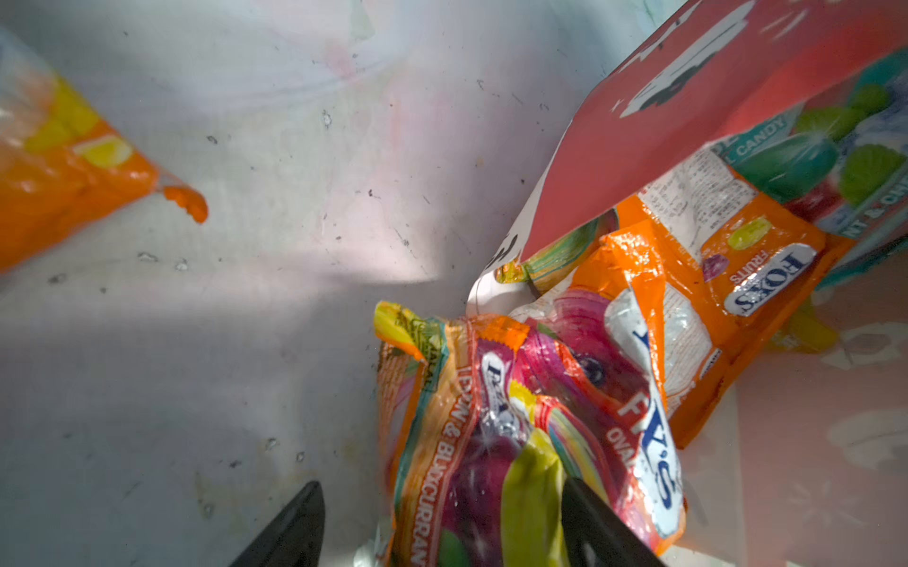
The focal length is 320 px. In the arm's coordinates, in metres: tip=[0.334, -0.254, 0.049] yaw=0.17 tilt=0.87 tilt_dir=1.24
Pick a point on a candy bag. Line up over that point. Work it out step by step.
Candy bag: at (74, 172)
Spot straight below the gripper: (439, 494)
Error right in the picture ≈ -0.087 m
Error up in the picture ≈ 0.066 m
Picture right, in the arm's axes = (cos(yaw), sin(yaw)) = (cos(0.17), sin(0.17)) = (0.986, 0.169)
Picture up, in the arm's axes = (-sin(yaw), cos(yaw)) = (-0.169, 0.986)
Move = error right × picture right + error up × picture up = -0.087 × (0.986, 0.169) + 0.066 × (-0.169, 0.986) = (-0.097, 0.050) m
New position = tip + move = (0.334, -0.254) + (-0.097, 0.050) = (0.237, -0.204) m
Distance to move = √((-0.097)² + 0.050²) = 0.109 m
Already lined up (within 0.02 m)? 0.109 ≥ 0.02, so no
